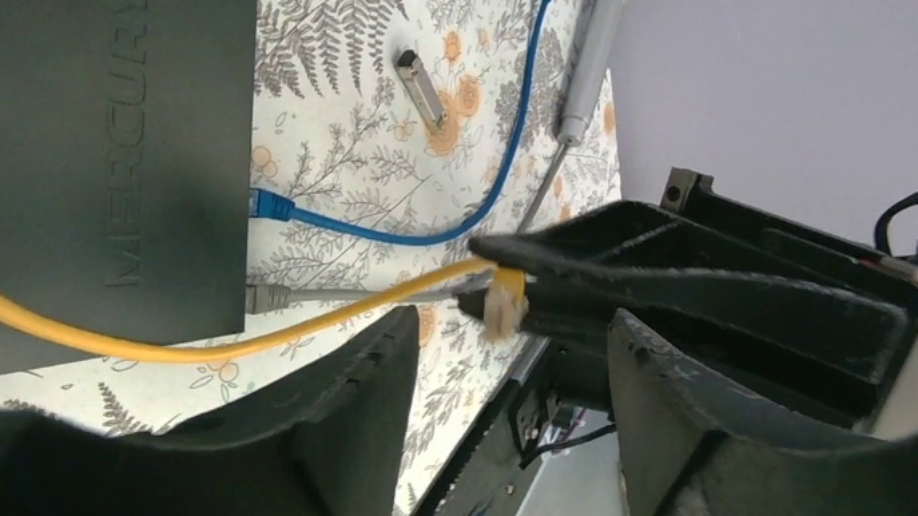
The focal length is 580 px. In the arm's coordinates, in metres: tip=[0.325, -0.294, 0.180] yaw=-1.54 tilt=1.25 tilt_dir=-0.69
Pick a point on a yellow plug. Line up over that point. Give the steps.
Yellow plug: pixel (504, 302)
Where the gripper would land: (489, 315)
Offset right in the picture ≈ 0.005 m
Offset up in the picture ≈ 0.003 m
Picture right, in the arm's axes = (cos(yaw), sin(yaw)) = (cos(-1.54), sin(-1.54)) = (0.031, -1.000)
Picture up, in the arm's axes = (-sin(yaw), cos(yaw)) = (1.000, 0.031)
Move = offset right × picture right + offset up × picture up = 0.005 × (0.031, -1.000) + 0.003 × (1.000, 0.031) = (0.003, -0.005) m
New position = tip + move = (0.325, -0.294) + (0.003, -0.005) = (0.328, -0.299) m
Distance to move = √(0.003² + (-0.005)²) = 0.006 m
Already lined up (within 0.02 m)? 0.006 < 0.02, so yes
